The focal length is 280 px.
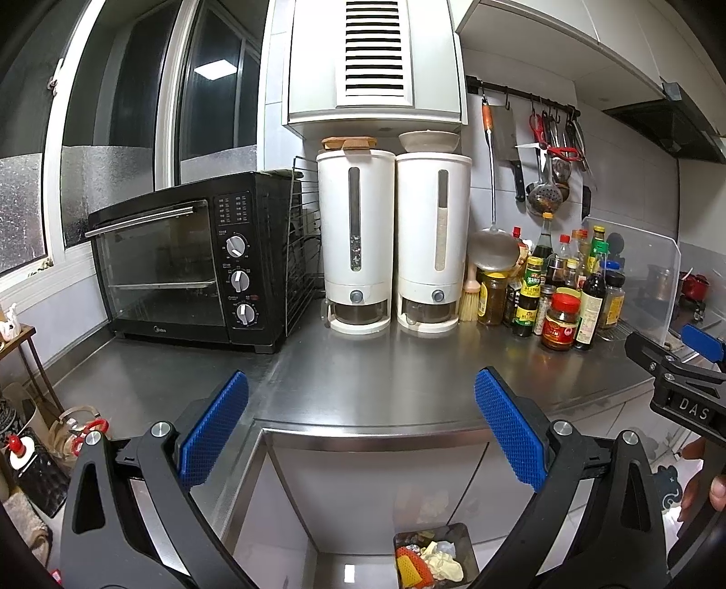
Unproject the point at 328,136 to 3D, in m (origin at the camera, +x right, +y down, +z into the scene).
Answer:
(-0.098, -0.439, 0.692)

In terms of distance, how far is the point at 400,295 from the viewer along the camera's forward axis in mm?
648

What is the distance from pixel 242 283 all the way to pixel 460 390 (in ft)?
1.38

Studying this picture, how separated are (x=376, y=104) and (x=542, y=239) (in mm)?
544

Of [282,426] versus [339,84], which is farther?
[339,84]

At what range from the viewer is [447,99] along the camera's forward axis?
0.52m

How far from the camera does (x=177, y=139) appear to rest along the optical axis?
74.8 cm

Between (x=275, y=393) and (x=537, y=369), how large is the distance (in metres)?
0.48

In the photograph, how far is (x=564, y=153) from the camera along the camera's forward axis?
548 millimetres

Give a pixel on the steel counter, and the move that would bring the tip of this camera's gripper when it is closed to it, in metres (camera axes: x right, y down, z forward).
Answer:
[363, 376], offset (0.001, 0.110, 0.336)

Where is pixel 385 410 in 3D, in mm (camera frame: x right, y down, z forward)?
(32, 172, 382)

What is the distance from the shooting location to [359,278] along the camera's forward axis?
563 millimetres

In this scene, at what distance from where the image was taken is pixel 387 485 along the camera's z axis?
42.1 centimetres

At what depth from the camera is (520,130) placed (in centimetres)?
58.9

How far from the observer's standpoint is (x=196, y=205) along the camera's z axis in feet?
1.39

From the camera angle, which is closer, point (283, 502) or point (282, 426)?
point (282, 426)

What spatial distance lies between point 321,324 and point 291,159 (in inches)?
19.80

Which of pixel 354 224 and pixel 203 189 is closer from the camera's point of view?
pixel 203 189
